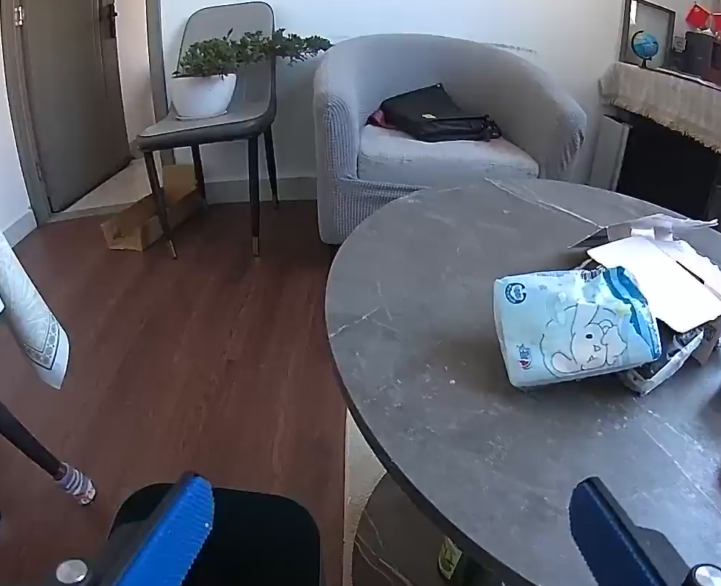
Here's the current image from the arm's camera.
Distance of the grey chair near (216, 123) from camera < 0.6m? no
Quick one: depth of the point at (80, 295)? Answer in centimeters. 126.3cm from the camera.
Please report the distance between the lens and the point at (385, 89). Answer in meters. About 1.400m from the camera.
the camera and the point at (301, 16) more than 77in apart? no
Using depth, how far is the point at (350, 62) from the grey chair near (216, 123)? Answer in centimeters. ~42.5cm
